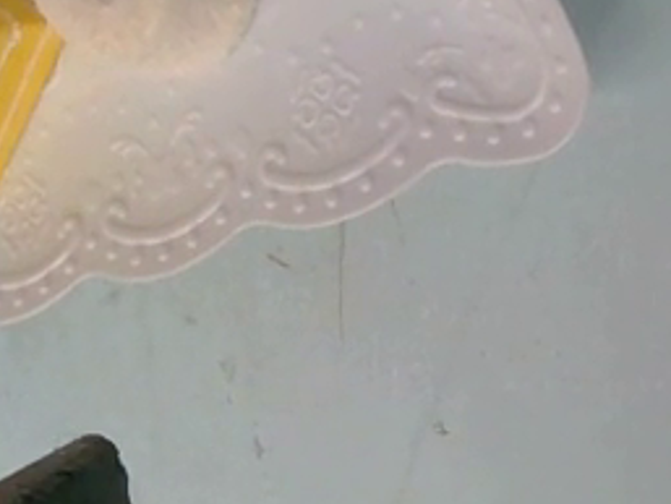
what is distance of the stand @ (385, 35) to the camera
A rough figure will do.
The picture puts the stand @ (385, 35) at a depth of 276 millimeters.
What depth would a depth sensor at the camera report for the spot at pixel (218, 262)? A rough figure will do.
The scene depth at the spot at pixel (218, 262) is 323 millimeters.
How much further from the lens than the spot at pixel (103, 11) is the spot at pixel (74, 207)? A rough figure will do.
The depth of the spot at pixel (74, 207) minus the depth of the spot at pixel (103, 11) comes out to 46 millimeters.
